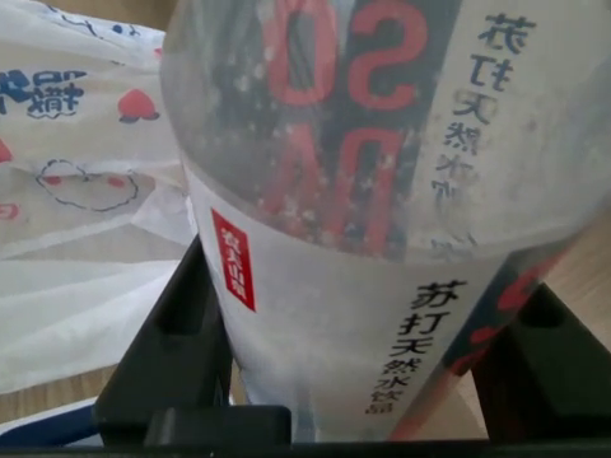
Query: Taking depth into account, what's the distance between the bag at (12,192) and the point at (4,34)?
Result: 0.098 meters.
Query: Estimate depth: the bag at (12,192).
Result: 0.275 meters.
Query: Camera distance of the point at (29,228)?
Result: 0.267 meters.
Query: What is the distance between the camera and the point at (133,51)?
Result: 0.291 meters.
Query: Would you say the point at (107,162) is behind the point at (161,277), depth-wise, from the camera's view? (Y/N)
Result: Y.
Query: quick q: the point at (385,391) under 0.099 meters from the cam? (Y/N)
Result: Y.
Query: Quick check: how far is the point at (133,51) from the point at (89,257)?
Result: 0.148 meters.
